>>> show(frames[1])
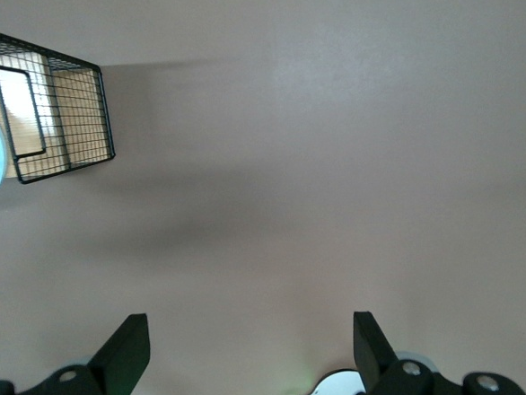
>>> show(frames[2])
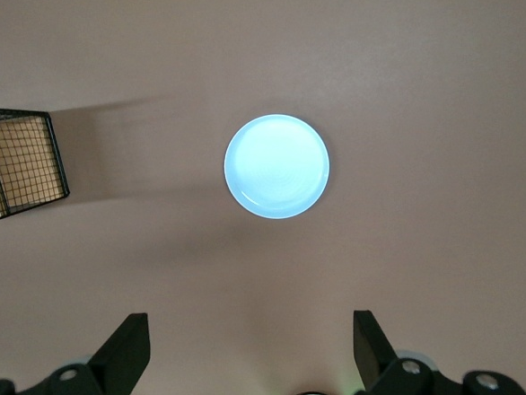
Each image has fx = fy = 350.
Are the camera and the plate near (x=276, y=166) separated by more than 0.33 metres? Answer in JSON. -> {"value": true}
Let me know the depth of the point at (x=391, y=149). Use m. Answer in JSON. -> {"value_m": 0.601}
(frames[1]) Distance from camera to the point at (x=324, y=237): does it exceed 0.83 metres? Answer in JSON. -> {"value": false}
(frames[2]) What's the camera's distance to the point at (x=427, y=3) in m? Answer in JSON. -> {"value_m": 0.544}
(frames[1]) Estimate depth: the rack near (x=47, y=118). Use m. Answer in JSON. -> {"value_m": 0.445}
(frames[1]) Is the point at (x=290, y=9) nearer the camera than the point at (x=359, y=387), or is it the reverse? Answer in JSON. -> {"value": "point at (x=290, y=9)"}
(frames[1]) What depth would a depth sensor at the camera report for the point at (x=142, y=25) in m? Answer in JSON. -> {"value_m": 0.570}
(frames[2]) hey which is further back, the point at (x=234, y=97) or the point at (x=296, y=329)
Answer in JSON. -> {"value": "point at (x=296, y=329)"}
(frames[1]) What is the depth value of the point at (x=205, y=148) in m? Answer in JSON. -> {"value_m": 0.619}
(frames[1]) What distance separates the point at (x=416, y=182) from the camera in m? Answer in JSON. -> {"value_m": 0.628}
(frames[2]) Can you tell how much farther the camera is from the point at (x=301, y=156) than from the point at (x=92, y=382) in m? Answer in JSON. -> {"value_m": 0.512}
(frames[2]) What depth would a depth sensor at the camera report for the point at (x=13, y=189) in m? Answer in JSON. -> {"value_m": 0.534}
